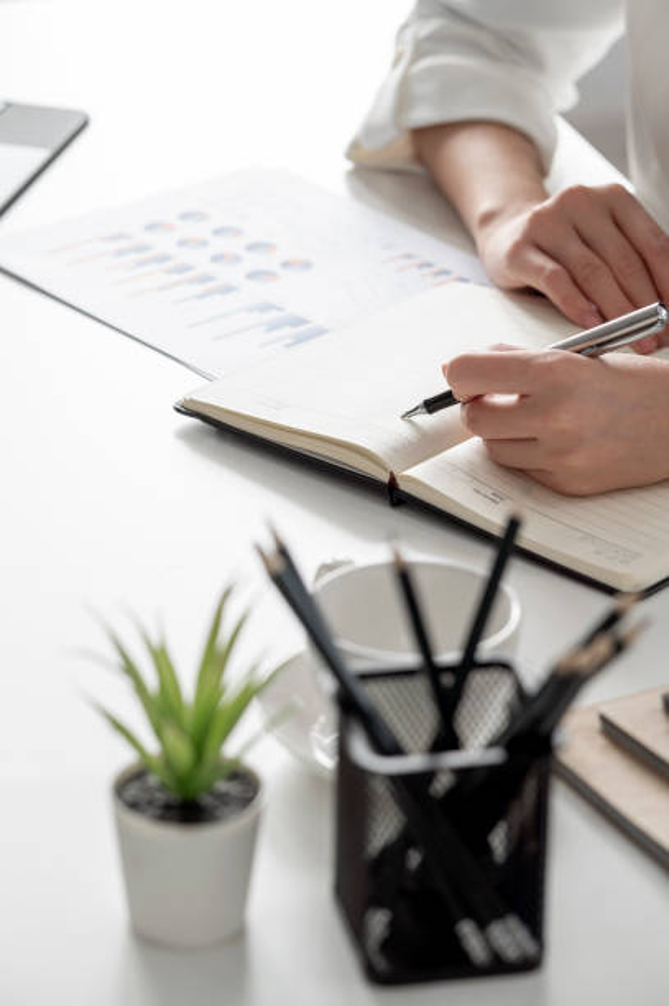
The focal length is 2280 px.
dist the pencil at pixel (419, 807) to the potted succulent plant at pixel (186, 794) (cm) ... 8.0
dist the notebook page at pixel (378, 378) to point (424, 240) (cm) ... 28.9
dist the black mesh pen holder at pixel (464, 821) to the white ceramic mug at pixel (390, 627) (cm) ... 14.0
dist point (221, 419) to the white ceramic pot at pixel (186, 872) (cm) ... 43.4
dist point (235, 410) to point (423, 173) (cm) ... 48.1
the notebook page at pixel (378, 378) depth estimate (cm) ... 117.9
